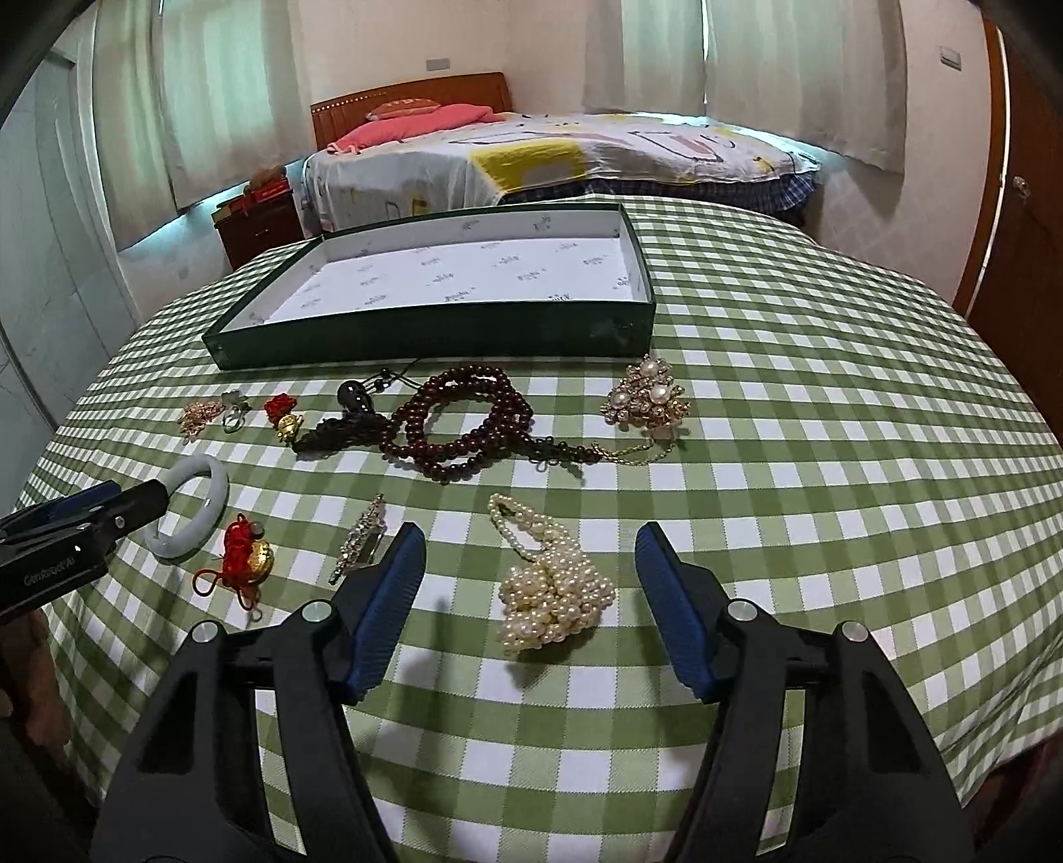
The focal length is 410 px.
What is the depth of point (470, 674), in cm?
11.5
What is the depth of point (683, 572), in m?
0.089
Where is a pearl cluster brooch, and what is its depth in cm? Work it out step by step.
Position in the image: (648, 399)
Opposite edges: (607, 422), (674, 383)
Size in pixels = sqrt((674 - 607)^2 + (422 - 383)^2) = 78 px
True size: about 3.6 cm
Depth = focal length * true size / size in pixels = 410 * 3.6 / 78 = 18.9 cm
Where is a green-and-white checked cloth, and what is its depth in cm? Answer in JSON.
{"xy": [865, 465], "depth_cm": 15.5}
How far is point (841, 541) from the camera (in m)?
0.130
